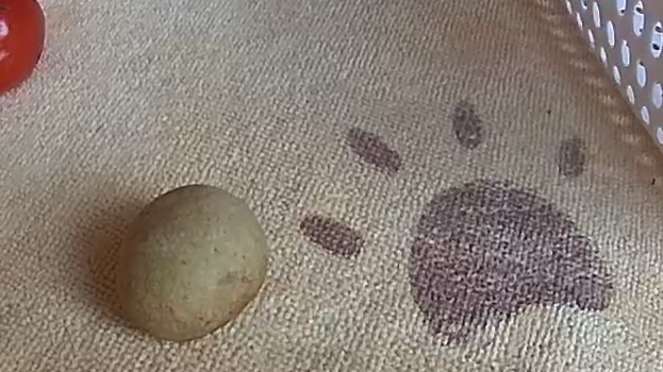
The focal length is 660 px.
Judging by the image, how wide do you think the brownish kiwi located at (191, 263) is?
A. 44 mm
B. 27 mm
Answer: B.
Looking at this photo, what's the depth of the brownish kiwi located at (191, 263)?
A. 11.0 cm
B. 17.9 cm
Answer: A.
